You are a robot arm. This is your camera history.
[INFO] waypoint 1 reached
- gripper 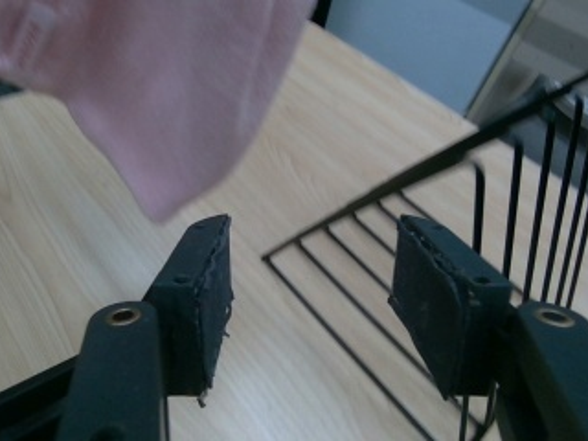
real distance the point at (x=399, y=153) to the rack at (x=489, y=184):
10.0 centimeters.
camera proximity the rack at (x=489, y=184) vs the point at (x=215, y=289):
The point at (x=215, y=289).
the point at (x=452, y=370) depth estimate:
7.3 centimeters.
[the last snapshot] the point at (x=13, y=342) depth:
25.0 centimeters.
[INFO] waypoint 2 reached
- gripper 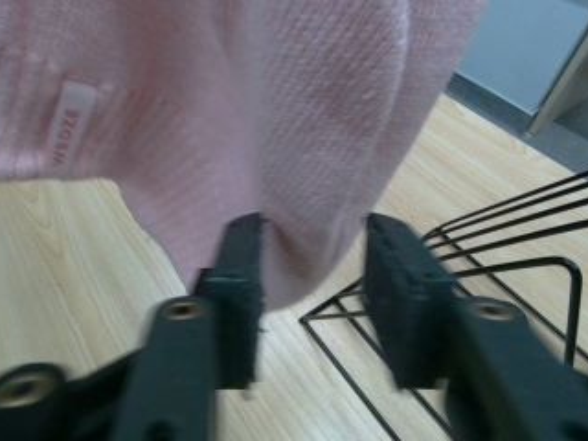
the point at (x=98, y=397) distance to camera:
6.0 centimeters.
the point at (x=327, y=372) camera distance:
29.1 centimeters.
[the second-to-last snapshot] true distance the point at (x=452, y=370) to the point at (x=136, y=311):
5.7 centimeters.
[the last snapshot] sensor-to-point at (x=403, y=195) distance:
40.0 centimeters.
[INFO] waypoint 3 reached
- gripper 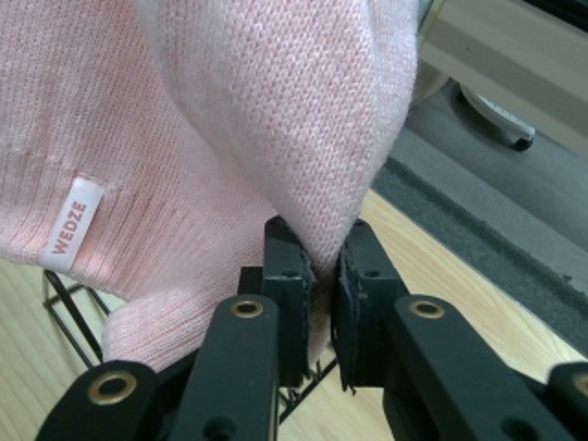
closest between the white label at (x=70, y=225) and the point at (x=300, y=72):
The point at (x=300, y=72).
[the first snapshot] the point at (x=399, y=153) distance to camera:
43.7 centimeters.
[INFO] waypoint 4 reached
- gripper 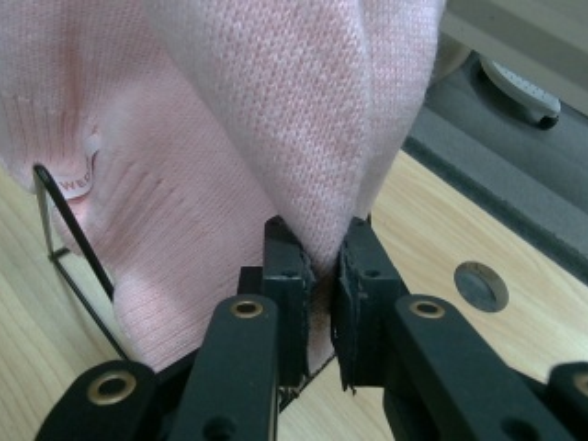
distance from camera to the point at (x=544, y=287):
36.7 centimeters.
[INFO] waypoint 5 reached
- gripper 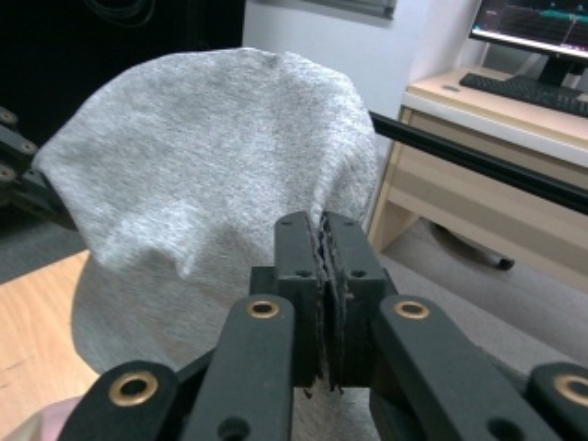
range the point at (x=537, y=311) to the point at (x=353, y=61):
115.6 centimeters.
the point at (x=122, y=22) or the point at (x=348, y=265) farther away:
The point at (x=122, y=22).
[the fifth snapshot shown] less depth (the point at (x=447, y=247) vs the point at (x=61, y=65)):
The point at (x=61, y=65).
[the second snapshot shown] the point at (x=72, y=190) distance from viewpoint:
39.0 centimeters.
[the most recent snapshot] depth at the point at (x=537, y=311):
154.1 centimeters.
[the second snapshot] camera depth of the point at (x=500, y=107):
141.5 centimeters.
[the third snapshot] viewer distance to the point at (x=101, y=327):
30.9 centimeters.
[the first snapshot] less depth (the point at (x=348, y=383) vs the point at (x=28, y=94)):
The point at (x=348, y=383).
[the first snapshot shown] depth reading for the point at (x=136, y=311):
6.8 centimeters.
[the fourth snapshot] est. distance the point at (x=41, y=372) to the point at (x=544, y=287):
40.6 centimeters.
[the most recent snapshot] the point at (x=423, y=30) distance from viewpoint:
117.3 centimeters.
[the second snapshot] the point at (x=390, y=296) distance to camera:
8.1 centimeters.
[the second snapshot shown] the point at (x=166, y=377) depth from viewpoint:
5.3 centimeters.
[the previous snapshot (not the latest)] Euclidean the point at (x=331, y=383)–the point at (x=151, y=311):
16.2 centimeters.
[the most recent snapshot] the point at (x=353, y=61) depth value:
133.3 centimeters.
